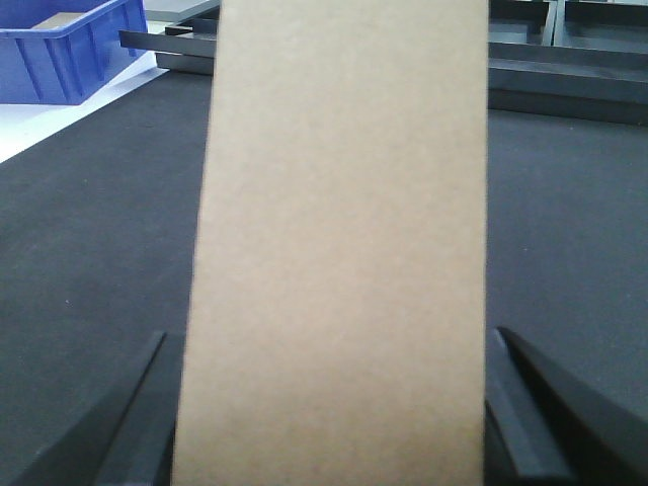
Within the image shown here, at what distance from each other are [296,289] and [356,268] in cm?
1.1

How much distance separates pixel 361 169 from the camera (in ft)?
0.300

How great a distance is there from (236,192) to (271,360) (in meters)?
0.030

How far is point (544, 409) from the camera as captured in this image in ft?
0.326

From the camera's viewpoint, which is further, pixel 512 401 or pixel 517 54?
pixel 517 54

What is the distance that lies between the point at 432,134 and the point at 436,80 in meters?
0.011

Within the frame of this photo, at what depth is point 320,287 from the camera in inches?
3.47

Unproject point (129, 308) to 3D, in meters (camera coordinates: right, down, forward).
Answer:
(-0.218, 0.092, 0.567)

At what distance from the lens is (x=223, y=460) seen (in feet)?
0.274

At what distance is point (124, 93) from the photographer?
1.143 metres

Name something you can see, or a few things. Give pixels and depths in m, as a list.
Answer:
- cardboard box (334,254): 0.089 m
- dark grey conveyor (92,224): 0.711 m

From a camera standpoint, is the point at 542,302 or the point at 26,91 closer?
the point at 542,302

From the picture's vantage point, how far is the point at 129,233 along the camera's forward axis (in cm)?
68.9

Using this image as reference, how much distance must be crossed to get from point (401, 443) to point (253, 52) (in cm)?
7.5

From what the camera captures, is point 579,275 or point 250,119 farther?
point 579,275

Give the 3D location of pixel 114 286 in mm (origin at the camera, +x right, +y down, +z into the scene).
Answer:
(-247, 71, 599)

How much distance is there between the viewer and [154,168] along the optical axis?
841 millimetres

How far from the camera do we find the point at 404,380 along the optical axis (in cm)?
8.6
